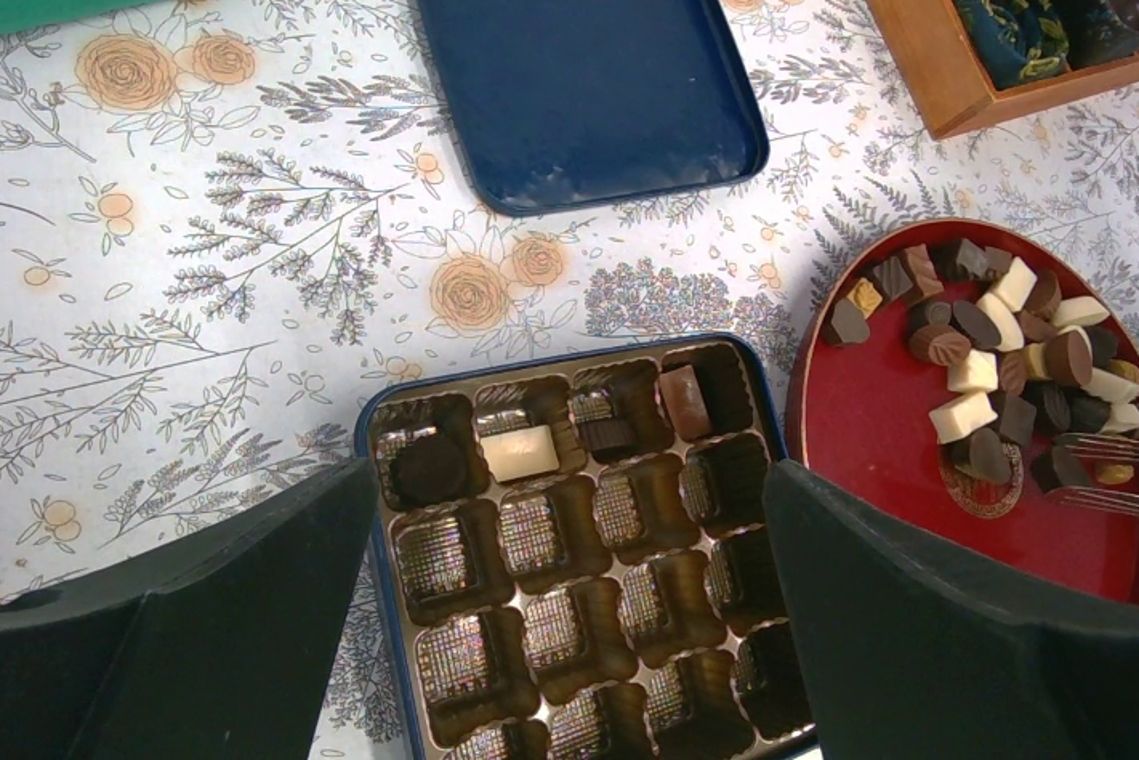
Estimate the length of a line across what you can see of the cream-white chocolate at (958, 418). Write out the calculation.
Physical size: about 3.6 cm
Edges: (936, 429), (988, 404)
Size in the image = sqrt((988 - 936)^2 + (429 - 404)^2) = 58 px
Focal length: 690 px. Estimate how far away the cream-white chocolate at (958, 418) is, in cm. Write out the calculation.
Distance = focal length * physical size / size in the image = 690 * 3.6 / 58 = 42.8 cm
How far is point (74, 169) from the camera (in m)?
0.292
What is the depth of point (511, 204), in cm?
35.6
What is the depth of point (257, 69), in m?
0.328
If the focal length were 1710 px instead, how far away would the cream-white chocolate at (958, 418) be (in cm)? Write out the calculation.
Distance = focal length * physical size / size in the image = 1710 * 3.6 / 58 = 106.1 cm
